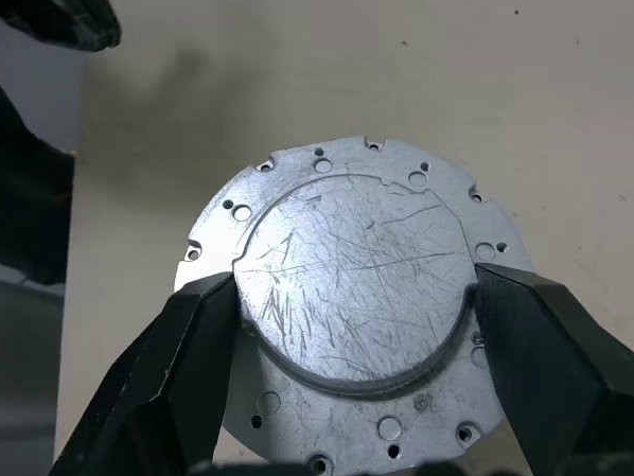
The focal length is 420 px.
[request] What's the z-distance of the spot at (138, 176) from the camera (centimeters)? Number only.
[reply] 15.9
[request] Distance of the spot at (310, 297) from the lens (centimeters)? Number only.
[reply] 9.4
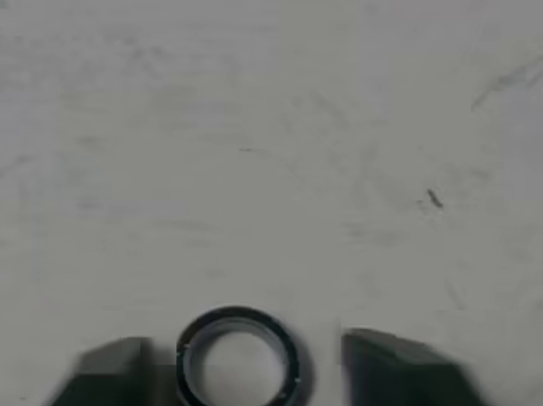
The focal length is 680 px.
[request] What's the z-distance of the spot at (537, 329) from the camera (centimeters)? Number only.
[reply] 11.6
[request] Distance of the spot at (418, 403) from the lens (centimeters)? Number only.
[reply] 7.9
